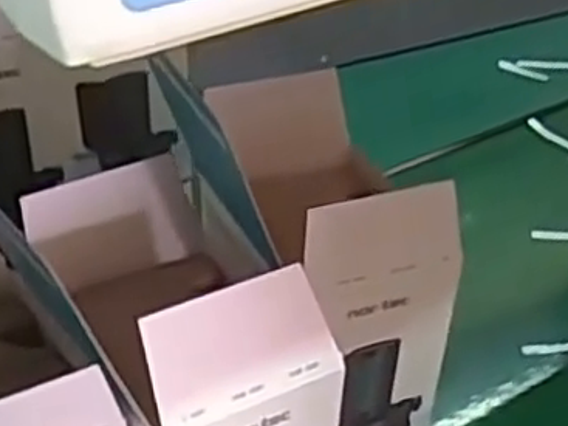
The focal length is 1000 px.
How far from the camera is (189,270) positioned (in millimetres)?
648

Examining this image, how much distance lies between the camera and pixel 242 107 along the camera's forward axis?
2.246 ft

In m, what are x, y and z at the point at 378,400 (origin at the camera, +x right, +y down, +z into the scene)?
(0.065, 0.129, 0.677)

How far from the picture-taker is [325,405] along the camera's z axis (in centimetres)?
57.1

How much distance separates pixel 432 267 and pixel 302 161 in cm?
14.0

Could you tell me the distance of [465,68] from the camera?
1311 mm

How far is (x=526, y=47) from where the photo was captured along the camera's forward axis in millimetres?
1308

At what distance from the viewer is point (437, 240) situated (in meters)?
0.60

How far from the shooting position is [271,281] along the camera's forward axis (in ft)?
1.71

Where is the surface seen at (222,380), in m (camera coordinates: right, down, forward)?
(-0.032, 0.087, 0.515)

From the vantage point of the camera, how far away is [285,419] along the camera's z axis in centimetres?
55.0

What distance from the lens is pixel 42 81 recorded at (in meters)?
0.83

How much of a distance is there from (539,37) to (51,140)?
2.354ft

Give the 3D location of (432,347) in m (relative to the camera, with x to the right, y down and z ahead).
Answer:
(0.100, 0.090, 0.661)
